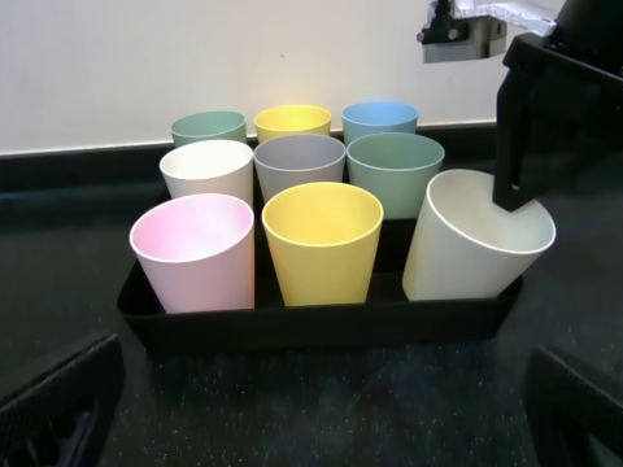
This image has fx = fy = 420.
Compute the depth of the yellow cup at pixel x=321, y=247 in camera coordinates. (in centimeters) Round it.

25cm or so.

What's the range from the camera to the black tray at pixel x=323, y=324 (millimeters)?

About 285mm.

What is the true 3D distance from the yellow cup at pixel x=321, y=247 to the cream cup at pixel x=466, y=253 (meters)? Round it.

Roughly 0.08m in a straight line.

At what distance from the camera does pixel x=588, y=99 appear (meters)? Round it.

About 0.20m from the camera.

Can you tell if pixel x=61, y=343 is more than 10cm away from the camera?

Yes

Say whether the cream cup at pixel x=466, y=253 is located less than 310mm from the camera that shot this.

Yes

